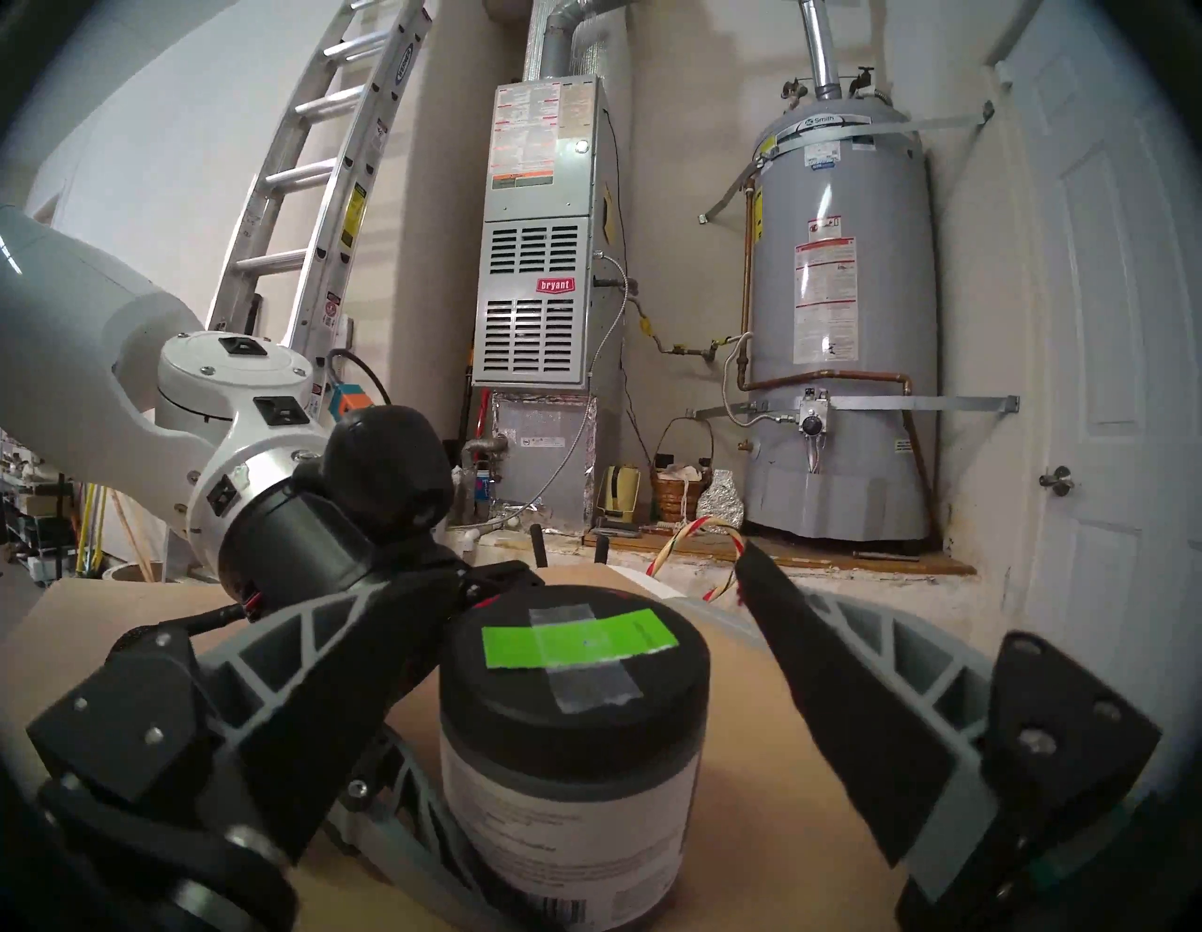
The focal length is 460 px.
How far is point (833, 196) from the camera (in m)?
1.312
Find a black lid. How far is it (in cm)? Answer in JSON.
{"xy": [503, 713], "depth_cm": 8.7}
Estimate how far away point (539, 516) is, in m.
1.502
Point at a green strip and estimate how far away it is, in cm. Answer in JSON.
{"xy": [636, 632], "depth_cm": 12.0}
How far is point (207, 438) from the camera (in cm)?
17.5
